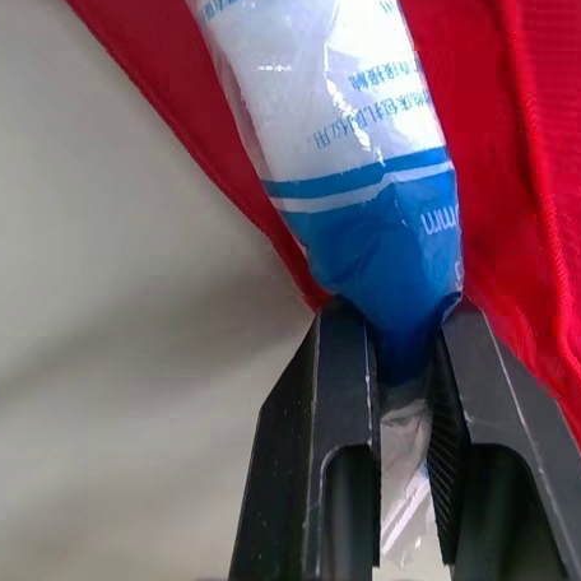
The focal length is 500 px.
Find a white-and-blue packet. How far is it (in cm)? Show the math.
Position in the image: (333, 122)
Opposite edges: (260, 180), (434, 110)
Apparent size = √((434 − 260)² + (180 − 110)²) = 188 px
Actual size ≈ 2.8 cm
Distance = focal length × actual size / apparent size = 500 × 2.8 / 188 = 7.4 cm
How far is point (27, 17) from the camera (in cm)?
8.8
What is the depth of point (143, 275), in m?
0.098
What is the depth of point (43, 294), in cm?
9.2
